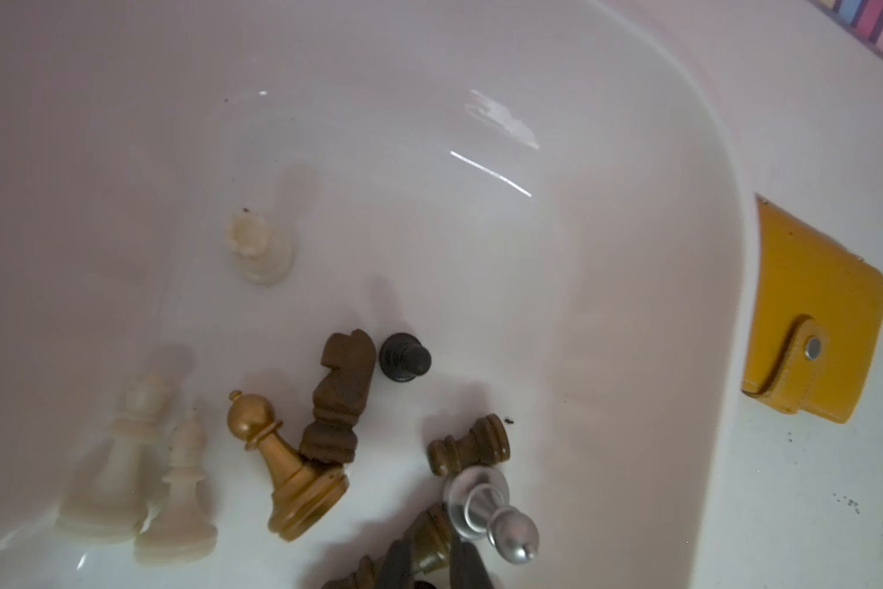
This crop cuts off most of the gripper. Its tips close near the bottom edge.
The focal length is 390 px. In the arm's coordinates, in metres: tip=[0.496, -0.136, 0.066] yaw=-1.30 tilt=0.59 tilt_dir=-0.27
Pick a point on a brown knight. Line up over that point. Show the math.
Brown knight: at (339, 403)
Going straight down, the gripper lands at: (387, 498)
Offset right in the picture ≈ -0.018 m
Offset up in the picture ≈ 0.033 m
Picture right, in the arm's axes = (cos(yaw), sin(yaw)) = (cos(-1.30), sin(-1.30)) = (0.267, -0.964)
Picture up, in the arm's axes = (-sin(yaw), cos(yaw)) = (0.964, 0.267)
Move = offset right × picture right + offset up × picture up = -0.018 × (0.267, -0.964) + 0.033 × (0.964, 0.267) = (0.027, 0.026) m
New position = tip + move = (0.496, -0.136) + (0.027, 0.026) = (0.523, -0.110) m
Length of the move = √(0.027² + 0.026²) = 0.037 m
Lined up to begin with (within 0.02 m)? 0.037 ≥ 0.02, so no
